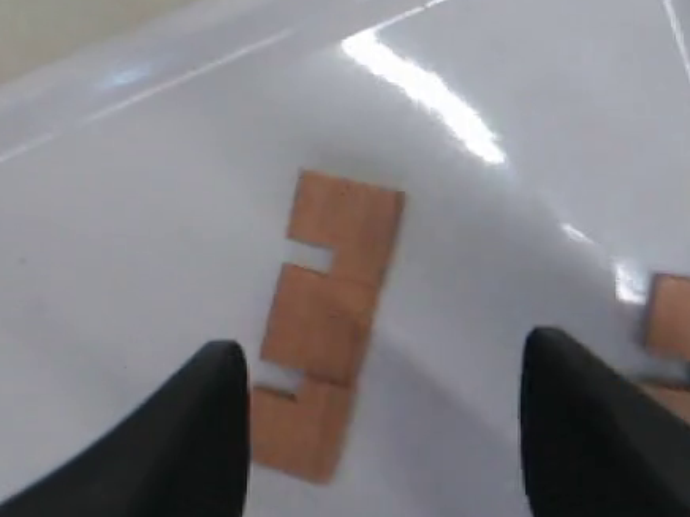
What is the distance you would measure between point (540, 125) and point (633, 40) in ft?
0.093

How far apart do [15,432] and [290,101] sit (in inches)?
4.60

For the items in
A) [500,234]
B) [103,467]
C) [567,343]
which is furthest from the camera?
[500,234]

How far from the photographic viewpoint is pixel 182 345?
0.676ft

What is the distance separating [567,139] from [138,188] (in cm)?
10.9

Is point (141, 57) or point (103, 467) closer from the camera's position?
point (103, 467)

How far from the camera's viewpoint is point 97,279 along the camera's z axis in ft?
0.686

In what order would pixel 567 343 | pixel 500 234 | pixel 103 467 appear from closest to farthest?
pixel 103 467, pixel 567 343, pixel 500 234

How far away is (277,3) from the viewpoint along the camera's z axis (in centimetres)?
19.1

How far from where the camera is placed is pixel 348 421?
0.199 m

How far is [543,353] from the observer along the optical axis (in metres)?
0.108

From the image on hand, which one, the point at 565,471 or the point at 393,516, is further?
the point at 393,516

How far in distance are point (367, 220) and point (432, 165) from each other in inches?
0.82

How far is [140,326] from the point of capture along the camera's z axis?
208mm

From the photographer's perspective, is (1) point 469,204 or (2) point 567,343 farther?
(1) point 469,204

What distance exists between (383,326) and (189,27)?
9.0 cm

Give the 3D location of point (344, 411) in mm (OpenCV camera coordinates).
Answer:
(0, 38, 197)

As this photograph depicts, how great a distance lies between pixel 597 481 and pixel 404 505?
11.7 cm

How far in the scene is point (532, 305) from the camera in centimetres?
18.8

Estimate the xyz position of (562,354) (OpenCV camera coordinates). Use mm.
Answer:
(29, 13, 106)

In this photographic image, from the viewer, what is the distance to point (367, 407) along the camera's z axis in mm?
198

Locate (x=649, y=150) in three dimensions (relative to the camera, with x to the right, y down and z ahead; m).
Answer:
(0.071, -0.025, 0.180)

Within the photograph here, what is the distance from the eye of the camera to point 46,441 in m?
0.216
